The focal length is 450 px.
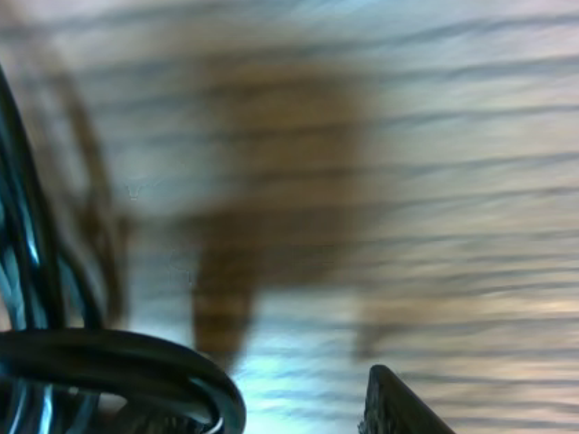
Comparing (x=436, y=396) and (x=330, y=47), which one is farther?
(x=436, y=396)

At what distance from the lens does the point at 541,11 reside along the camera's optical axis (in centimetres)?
8.8

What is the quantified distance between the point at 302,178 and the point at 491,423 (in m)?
0.082

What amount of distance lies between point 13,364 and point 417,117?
0.313 ft

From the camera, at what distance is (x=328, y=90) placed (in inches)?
3.57

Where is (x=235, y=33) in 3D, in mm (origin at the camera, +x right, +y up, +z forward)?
(-11, 36, 87)

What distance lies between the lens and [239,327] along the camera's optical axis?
0.105 m

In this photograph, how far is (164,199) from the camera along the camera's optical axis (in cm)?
9.6

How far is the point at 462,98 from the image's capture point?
9.2 centimetres

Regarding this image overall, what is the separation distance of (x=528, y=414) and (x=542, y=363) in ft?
0.050

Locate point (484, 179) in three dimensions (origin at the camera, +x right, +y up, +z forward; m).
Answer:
(0.042, 0.008, 0.097)

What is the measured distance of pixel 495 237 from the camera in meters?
0.101

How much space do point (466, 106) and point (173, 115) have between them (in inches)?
2.37

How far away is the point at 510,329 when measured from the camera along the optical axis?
10.7 cm

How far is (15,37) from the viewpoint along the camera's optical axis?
0.086m

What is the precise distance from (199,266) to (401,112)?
0.180 ft

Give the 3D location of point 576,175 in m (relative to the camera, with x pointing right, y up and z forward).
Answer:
(0.063, 0.009, 0.097)

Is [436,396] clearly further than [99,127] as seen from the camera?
Yes

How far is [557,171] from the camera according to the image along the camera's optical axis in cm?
9.7

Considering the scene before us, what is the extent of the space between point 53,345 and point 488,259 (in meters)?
0.095
